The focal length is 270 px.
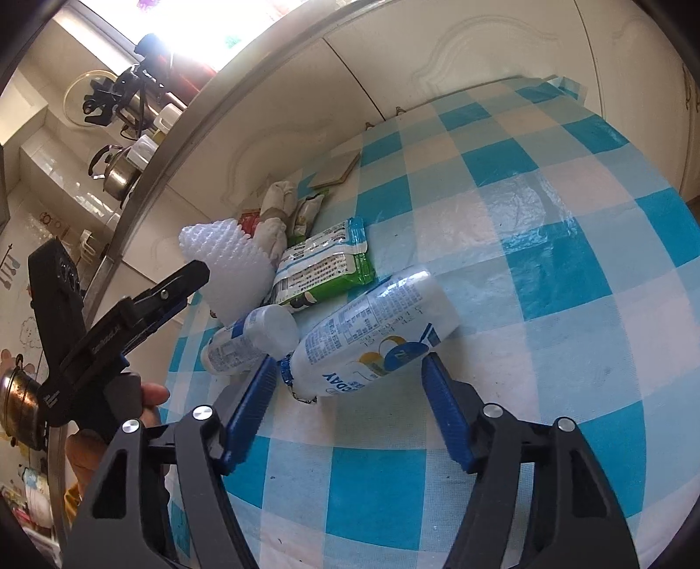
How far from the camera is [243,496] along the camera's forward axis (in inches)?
5.66

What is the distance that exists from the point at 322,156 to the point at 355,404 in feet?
1.191

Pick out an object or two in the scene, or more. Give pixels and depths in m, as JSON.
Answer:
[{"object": "checked tablecloth", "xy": [546, 306], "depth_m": 0.110}, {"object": "large bottle", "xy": [376, 332], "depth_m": 0.116}, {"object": "small bottle", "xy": [249, 337], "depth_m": 0.168}]

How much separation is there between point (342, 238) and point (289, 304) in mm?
66

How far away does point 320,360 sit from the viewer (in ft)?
0.408

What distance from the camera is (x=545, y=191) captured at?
139 millimetres

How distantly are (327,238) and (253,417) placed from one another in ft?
0.534

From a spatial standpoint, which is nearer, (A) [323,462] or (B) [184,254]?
(A) [323,462]

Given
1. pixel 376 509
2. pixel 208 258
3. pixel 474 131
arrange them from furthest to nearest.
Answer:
pixel 474 131 → pixel 208 258 → pixel 376 509

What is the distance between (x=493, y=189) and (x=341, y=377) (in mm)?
163

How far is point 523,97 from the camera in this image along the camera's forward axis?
0.200 m

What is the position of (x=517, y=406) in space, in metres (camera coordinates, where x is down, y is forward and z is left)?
(0.053, 0.096, -0.075)

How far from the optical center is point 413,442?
114 millimetres

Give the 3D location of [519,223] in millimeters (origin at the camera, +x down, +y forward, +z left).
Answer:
(-41, 142, -105)

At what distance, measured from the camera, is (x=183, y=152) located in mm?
361

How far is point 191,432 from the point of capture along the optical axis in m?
0.060

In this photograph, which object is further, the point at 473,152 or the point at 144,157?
the point at 144,157

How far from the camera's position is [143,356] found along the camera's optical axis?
610 mm
